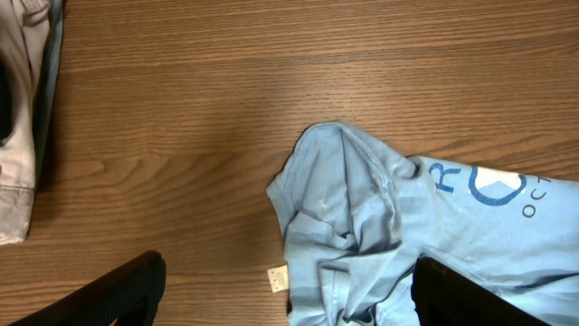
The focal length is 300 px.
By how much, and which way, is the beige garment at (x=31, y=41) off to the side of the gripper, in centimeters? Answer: left 21.8 cm
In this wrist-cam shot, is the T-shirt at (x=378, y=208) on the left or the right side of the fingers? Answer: right
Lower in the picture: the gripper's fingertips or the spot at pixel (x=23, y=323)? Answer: the spot at pixel (x=23, y=323)
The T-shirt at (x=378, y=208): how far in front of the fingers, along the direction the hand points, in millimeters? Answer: roughly 163 mm
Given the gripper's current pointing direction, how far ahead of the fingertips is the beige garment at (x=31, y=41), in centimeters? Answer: roughly 19.4 cm
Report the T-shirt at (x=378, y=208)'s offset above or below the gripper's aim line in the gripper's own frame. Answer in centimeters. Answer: down 9.0 cm
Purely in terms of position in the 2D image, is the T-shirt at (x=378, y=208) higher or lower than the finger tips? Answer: higher
